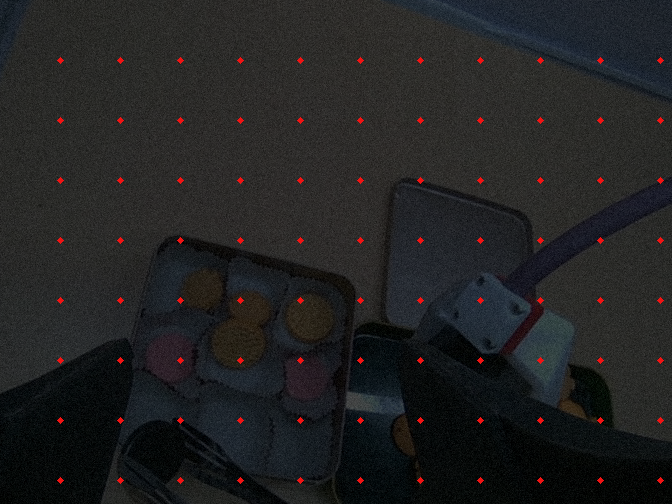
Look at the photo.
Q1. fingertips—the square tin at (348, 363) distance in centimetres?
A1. around 29.3 centimetres

